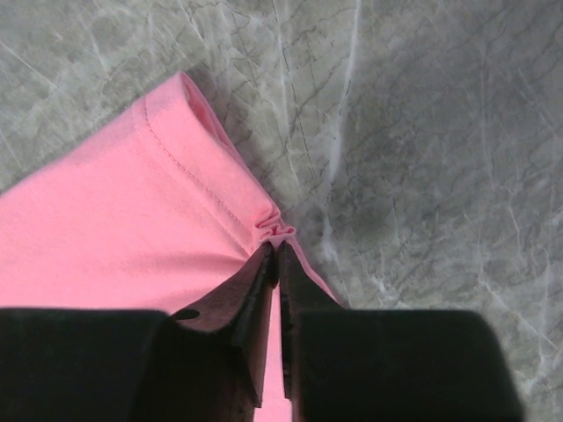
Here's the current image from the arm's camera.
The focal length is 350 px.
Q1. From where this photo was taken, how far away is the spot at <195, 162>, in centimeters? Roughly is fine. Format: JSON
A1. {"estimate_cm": 14}

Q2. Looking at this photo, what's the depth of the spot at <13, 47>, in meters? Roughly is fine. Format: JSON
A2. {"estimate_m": 0.13}

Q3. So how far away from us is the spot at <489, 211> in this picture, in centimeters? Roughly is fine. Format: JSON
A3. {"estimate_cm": 14}

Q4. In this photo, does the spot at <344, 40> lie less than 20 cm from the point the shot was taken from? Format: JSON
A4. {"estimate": true}

